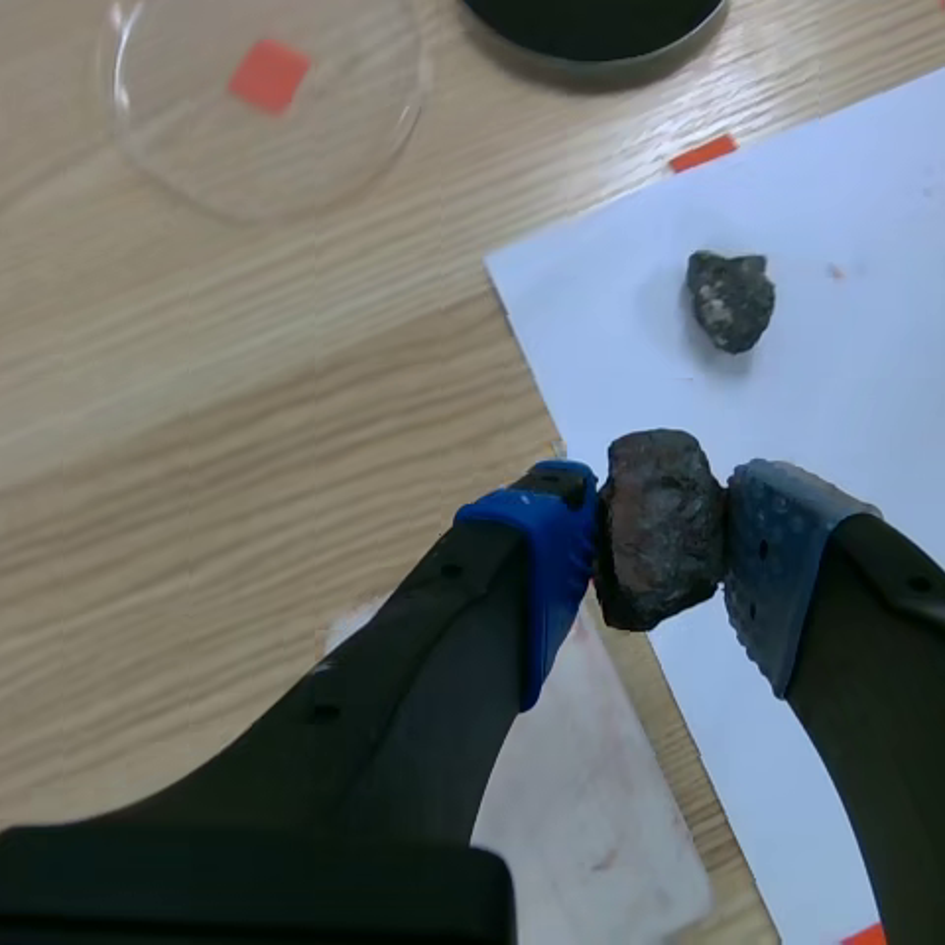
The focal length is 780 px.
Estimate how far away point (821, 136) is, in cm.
21.8
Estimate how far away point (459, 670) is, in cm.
9.3
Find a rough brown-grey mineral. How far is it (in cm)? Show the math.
Location: (660, 536)
Opposite edges: (658, 623), (663, 430)
Apparent size = √((663 - 658)² + (623 - 430)²) = 193 px
True size ≈ 3.3 cm
Distance from the camera = focal length × true size / apparent size = 780 × 3.3 / 193 = 13.3 cm
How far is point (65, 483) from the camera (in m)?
0.203
